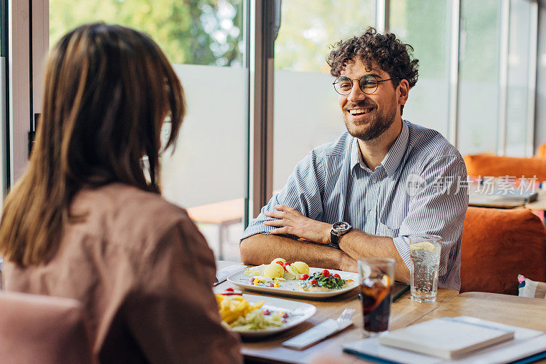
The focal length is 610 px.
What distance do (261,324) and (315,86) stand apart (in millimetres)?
2590

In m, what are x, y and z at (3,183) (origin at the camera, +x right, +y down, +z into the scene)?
(-0.91, 0.00, 2.07)

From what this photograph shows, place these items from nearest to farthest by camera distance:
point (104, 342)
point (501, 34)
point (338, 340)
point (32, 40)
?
1. point (104, 342)
2. point (338, 340)
3. point (32, 40)
4. point (501, 34)

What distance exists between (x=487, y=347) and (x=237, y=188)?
213 cm

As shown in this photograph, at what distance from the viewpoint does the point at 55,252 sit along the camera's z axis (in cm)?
93

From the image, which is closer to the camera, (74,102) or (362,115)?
(74,102)

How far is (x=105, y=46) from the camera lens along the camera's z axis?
939 mm

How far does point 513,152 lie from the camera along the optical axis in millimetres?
7585

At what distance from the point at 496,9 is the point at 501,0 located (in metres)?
0.22

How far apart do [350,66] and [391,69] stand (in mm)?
148

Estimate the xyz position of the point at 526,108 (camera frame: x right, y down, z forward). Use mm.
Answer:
(3308, -962, 7952)

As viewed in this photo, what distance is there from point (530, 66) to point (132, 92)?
313 inches

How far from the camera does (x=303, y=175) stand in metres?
2.23

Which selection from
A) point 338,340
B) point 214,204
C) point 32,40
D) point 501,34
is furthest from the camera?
point 501,34

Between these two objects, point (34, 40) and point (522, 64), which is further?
point (522, 64)

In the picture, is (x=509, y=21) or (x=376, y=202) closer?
(x=376, y=202)

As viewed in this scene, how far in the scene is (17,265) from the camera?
0.98 m

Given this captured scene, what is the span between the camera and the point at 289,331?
1.23m

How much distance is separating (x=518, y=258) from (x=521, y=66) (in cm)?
607

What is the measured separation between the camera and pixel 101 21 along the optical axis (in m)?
1.03

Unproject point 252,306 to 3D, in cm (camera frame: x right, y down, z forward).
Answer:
(-4, 26, 129)

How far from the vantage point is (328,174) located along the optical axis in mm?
2205

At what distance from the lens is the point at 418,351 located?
1064 mm
